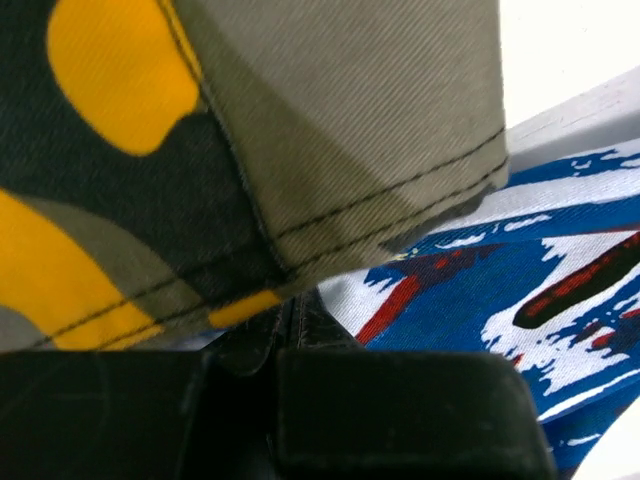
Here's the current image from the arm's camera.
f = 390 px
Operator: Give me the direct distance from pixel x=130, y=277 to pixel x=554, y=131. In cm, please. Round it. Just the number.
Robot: 15
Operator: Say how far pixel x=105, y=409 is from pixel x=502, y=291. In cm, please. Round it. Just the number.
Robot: 17
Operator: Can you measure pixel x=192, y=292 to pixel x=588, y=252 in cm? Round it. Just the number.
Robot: 17
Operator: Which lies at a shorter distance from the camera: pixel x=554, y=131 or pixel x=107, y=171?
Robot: pixel x=107, y=171
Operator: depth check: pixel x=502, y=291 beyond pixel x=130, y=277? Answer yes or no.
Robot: yes
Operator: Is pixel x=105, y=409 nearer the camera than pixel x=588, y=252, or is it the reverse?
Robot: pixel x=105, y=409
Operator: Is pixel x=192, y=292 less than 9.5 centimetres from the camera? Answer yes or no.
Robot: yes
